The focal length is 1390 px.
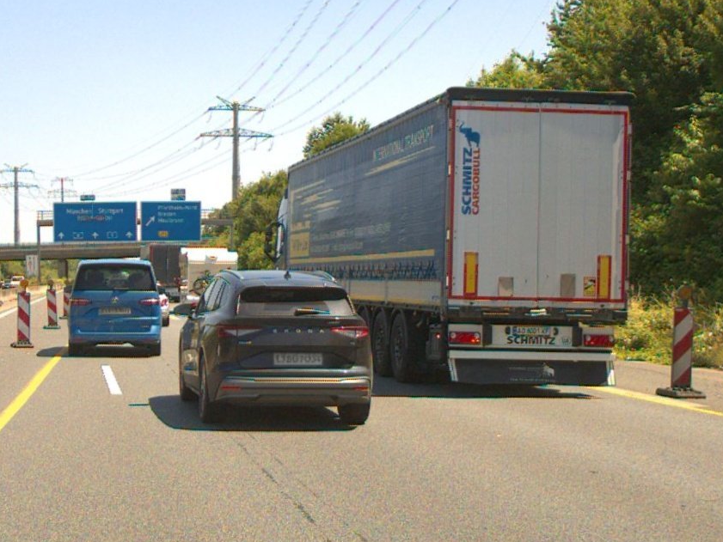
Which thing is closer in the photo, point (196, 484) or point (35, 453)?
point (196, 484)

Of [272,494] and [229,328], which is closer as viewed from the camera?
[272,494]

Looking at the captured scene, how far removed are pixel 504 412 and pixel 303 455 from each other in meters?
5.01

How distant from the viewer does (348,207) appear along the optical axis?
84.4 feet

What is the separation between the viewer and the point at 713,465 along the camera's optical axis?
39.8 ft

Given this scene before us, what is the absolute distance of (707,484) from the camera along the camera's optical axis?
10904 millimetres

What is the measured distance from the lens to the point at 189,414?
15.5 meters

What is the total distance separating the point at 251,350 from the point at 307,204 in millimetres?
15989

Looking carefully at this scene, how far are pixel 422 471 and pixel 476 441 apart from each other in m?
2.21

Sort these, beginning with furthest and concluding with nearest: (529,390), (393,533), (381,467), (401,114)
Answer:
1. (401,114)
2. (529,390)
3. (381,467)
4. (393,533)

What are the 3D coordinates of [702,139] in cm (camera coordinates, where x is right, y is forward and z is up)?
(1015, 4325, 378)

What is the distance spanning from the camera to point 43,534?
321 inches

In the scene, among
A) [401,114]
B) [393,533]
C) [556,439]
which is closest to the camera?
[393,533]

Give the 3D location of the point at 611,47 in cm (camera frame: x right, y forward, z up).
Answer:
(846, 4882, 728)

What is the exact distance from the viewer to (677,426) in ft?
50.2

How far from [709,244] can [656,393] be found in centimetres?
1778

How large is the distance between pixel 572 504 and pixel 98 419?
6.49 m

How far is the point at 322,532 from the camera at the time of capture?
851 centimetres

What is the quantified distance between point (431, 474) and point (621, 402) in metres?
7.83

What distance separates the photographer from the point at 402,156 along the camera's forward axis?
21.9 metres

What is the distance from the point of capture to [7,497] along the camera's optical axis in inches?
371

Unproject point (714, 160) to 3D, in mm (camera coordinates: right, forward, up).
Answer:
(9084, 37440, 2743)

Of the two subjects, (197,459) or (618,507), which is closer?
(618,507)
